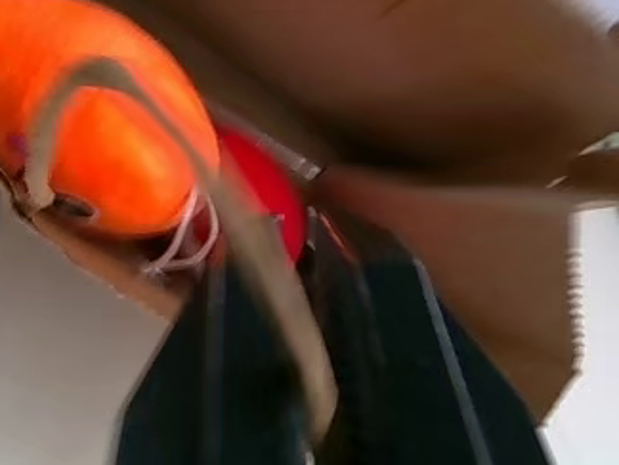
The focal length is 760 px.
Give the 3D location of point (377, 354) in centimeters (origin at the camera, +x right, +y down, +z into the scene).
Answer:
(0.6, 1.0, 6.6)

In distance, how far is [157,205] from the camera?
184 mm

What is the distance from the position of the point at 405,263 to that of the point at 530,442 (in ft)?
0.064

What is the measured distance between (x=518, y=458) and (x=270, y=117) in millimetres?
235

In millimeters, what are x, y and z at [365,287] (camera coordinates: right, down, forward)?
(5, 5, 72)

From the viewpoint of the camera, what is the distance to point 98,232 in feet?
0.611

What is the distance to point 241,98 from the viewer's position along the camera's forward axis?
283mm

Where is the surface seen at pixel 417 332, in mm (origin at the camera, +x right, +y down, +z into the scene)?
(9, 9, 69)

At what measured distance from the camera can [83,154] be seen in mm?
171

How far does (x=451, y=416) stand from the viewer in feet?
0.211

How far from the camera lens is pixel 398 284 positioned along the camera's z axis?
0.240ft

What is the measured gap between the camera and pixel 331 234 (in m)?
0.080

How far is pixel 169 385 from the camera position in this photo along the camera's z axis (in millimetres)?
64

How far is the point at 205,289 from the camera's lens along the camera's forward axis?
7.1 centimetres
